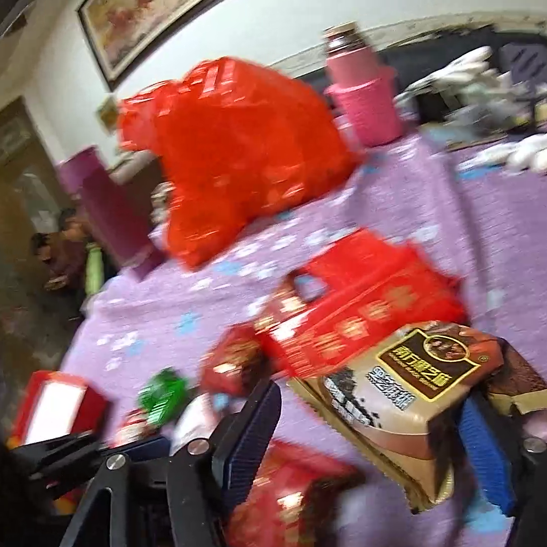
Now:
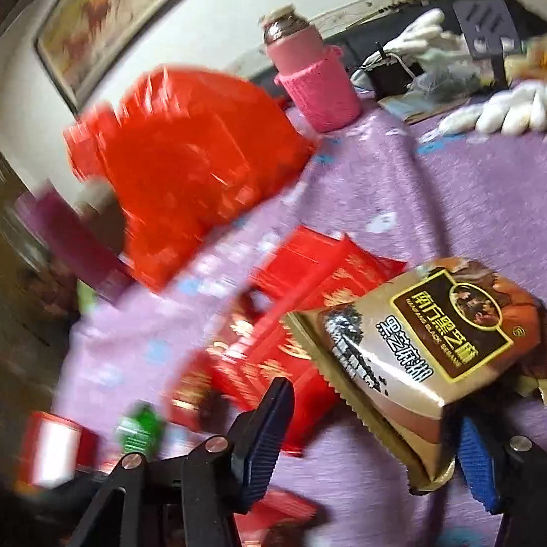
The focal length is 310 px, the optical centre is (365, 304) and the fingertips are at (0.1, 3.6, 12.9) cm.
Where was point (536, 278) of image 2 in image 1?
out of view
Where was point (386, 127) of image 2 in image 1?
[430, 150]
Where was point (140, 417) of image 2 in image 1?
[166, 382]
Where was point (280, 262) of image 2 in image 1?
[338, 255]
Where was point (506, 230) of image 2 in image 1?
[532, 252]
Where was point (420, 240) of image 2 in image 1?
[461, 250]
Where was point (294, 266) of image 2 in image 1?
[354, 260]
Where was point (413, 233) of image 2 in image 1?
[455, 244]
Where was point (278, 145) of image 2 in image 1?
[331, 150]
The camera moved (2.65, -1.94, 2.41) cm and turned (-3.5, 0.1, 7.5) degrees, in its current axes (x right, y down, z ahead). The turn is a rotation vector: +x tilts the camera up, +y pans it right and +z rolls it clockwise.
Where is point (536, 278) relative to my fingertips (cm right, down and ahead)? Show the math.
Same point in image 1: out of view, so can't triangulate
Estimated depth ≈ 13.9 cm
Right of the camera ≈ 8.6 cm
Down from the camera ≈ -1.3 cm
Offset = (right, down, depth) - fingertips = (8.6, -1.3, 13.9) - (0.1, 3.6, 12.9) = (8.5, -4.9, 1.0) cm
Is that point where the fingertips would close? no
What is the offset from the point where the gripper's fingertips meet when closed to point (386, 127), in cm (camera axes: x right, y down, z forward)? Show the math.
Same point in image 1: (430, 150)
Lens distortion: too large to triangulate
Estimated depth ≈ 27.8 cm
Right of the camera ≈ 2.1 cm
Down from the camera ≈ -18.1 cm
Offset = (right, down, depth) - fingertips = (2.1, -18.1, 27.8) - (0.1, 3.6, 12.9) = (2.0, -21.7, 14.9) cm
Is that point where the fingertips would close? no
